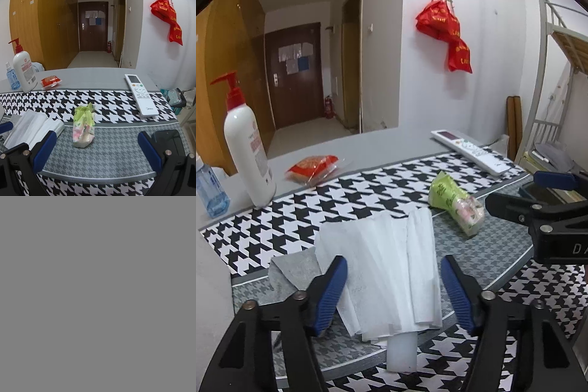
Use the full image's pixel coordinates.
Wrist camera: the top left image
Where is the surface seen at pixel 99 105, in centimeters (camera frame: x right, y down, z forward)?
(0.4, 1.9, 24.4)

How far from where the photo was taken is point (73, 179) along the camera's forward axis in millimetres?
115

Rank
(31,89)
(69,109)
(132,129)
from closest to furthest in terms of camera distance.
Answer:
(132,129)
(69,109)
(31,89)

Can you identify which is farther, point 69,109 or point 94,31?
point 94,31

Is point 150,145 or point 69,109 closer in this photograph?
point 150,145

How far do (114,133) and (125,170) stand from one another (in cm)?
7.8

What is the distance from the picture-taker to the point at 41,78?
365 mm

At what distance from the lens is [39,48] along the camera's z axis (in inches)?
42.52

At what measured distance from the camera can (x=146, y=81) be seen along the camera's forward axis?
346mm

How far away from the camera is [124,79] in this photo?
346mm

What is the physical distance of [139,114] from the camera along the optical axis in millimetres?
221

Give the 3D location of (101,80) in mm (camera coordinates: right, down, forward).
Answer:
(14, -59, 335)

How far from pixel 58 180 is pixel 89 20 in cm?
388.0

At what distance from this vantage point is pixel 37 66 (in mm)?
1149

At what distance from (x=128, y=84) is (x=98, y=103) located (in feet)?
0.437

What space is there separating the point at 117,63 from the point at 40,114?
2.538 meters

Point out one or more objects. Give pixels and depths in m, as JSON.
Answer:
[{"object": "white remote", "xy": [141, 95], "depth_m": 0.248}, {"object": "tissues", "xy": [32, 129], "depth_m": 0.162}, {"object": "black phone", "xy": [167, 138], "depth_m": 0.153}, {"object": "green soft packet", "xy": [84, 127], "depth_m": 0.161}]

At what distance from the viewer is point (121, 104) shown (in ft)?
0.813
